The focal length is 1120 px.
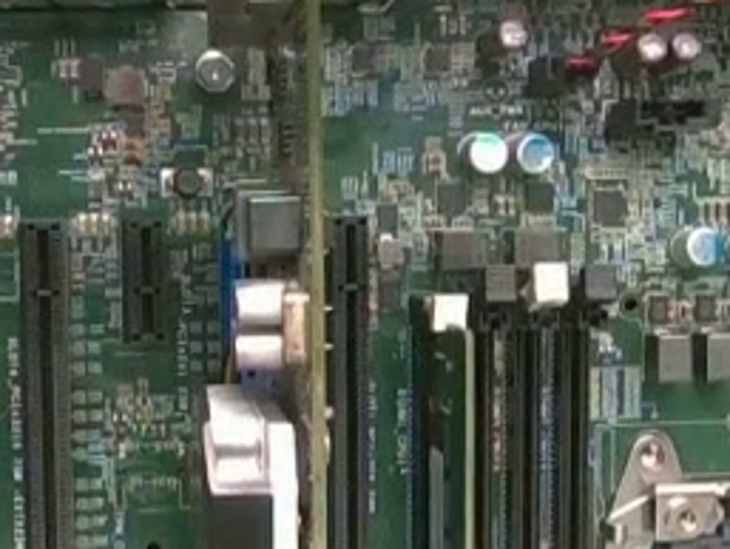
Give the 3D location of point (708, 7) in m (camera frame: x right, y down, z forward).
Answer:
(0.071, -0.056, 0.248)

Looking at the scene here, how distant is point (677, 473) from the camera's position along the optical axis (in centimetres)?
25.5

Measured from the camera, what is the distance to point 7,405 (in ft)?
0.737

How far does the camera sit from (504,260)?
0.800ft

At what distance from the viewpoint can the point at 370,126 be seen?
0.777 ft

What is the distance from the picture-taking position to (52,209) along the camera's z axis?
224 millimetres

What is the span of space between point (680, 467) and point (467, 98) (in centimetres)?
9.2

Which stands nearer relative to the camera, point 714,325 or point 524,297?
point 524,297

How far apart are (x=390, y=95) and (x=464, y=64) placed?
0.67 inches

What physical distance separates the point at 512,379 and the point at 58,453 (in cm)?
9.6

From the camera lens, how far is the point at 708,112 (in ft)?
0.817

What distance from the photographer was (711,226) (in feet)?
0.816

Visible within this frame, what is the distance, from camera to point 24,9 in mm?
220

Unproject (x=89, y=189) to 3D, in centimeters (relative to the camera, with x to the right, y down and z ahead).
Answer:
(-5.7, -1.8, 22.6)

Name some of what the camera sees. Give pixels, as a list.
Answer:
- gpu [248, 473]
